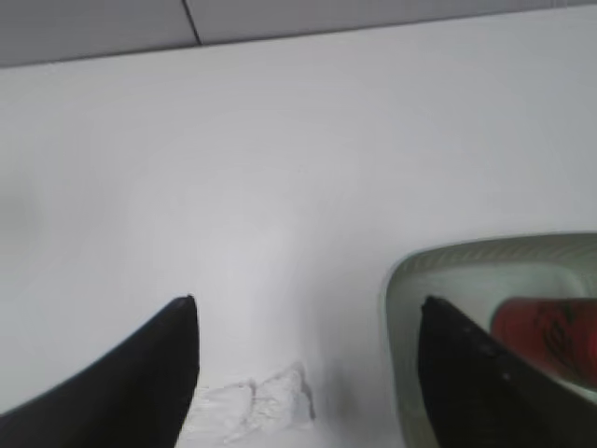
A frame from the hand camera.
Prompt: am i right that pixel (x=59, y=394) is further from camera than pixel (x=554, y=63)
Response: No

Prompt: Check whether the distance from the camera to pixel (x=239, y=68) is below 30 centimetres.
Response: No

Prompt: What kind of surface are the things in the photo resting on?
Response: They are on a plain, pale, flat surface that looks like a tabletop.

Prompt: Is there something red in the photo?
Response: Yes, there is a red object at the right side of the photo.

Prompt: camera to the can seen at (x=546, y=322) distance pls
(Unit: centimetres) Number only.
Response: 32.8

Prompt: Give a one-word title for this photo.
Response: Tabletop

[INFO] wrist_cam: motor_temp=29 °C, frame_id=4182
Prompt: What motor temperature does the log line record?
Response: 29 °C

